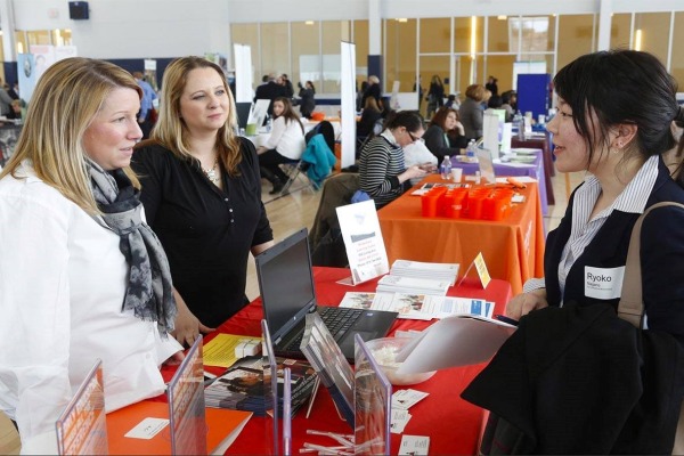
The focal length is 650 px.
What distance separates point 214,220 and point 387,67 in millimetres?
14903

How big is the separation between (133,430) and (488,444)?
0.64m

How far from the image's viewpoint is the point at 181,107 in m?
2.13

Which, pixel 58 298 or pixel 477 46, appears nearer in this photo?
pixel 58 298

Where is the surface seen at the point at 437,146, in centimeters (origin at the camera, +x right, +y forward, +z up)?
(93, 637, 80)

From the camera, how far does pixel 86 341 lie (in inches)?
53.4

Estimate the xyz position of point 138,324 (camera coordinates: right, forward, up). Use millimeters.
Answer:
(-452, 1444, -214)

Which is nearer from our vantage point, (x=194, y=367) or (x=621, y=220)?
(x=194, y=367)

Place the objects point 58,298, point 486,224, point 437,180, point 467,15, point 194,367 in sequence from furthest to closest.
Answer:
point 467,15
point 437,180
point 486,224
point 58,298
point 194,367

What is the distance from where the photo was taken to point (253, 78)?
17312 mm

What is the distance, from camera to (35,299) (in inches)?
47.8

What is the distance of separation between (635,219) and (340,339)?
80 centimetres

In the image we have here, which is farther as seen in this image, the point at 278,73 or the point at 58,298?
the point at 278,73

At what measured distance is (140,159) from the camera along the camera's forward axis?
6.80ft

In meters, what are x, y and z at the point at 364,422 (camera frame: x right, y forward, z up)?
(0.04, 1.07, -0.32)

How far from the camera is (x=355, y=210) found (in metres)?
2.38

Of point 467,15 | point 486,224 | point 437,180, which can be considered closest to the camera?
point 486,224

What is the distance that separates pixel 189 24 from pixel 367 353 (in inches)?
618

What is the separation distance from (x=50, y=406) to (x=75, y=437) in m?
0.41

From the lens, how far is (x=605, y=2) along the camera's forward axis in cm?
1373

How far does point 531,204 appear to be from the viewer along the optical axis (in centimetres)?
397

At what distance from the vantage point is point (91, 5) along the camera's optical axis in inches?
634

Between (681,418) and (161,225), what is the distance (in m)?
1.58
